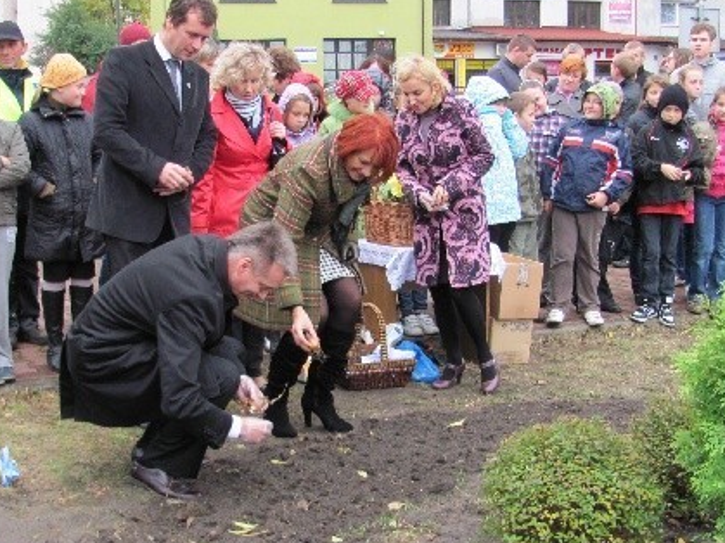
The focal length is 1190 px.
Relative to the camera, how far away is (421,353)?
743 centimetres

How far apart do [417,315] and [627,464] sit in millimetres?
4281

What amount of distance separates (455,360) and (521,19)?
5722 centimetres

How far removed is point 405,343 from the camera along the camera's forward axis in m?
7.61

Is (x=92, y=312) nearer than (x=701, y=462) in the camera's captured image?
No

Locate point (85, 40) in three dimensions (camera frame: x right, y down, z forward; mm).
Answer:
(-11867, -9904, 50814)

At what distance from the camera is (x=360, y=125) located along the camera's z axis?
5534 millimetres

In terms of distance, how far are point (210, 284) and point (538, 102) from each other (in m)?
4.80

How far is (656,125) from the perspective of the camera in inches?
355

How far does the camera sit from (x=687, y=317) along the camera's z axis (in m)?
9.39

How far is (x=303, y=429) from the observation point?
244 inches

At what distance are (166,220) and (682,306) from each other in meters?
5.17

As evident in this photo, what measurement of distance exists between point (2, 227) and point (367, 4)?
47.7 m

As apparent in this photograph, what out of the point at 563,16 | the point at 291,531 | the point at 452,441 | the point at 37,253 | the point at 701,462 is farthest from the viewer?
the point at 563,16

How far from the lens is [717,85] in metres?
11.3

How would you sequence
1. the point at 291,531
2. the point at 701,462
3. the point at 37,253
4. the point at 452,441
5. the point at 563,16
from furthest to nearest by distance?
the point at 563,16, the point at 37,253, the point at 452,441, the point at 291,531, the point at 701,462

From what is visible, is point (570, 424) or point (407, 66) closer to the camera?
point (570, 424)

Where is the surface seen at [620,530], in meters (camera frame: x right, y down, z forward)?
(0.85, 0.86, 3.97)

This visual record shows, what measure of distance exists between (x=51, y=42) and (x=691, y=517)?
5070 centimetres

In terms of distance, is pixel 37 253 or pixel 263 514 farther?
pixel 37 253

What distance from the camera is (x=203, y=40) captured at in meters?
6.15

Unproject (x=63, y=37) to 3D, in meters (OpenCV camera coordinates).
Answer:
(-12.84, -10.06, 50.80)

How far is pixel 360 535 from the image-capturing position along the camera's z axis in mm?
4700
